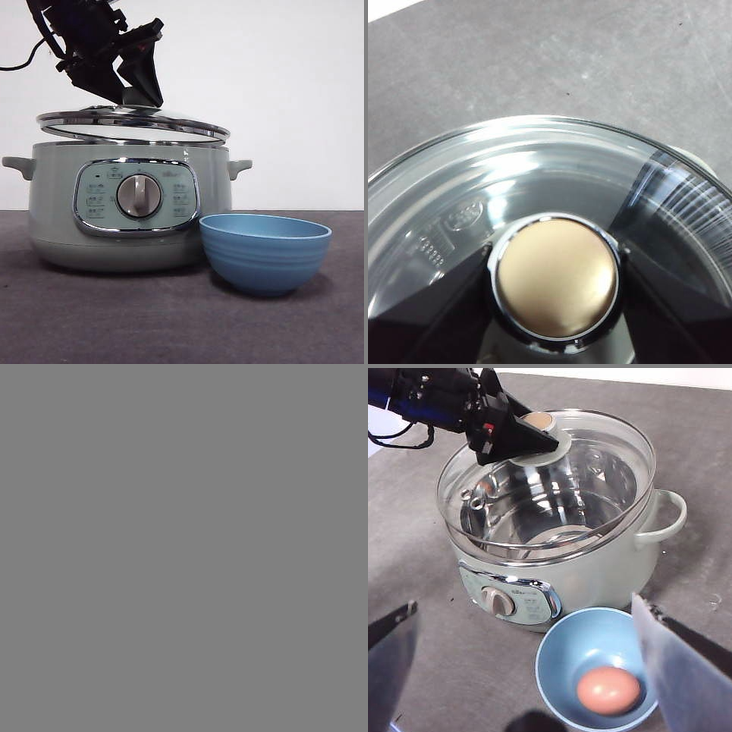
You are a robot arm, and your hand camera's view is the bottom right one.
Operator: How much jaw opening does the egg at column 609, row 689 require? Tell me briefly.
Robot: 5.9 cm wide.
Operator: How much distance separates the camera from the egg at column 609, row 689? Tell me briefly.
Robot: Close to 35.9 cm.
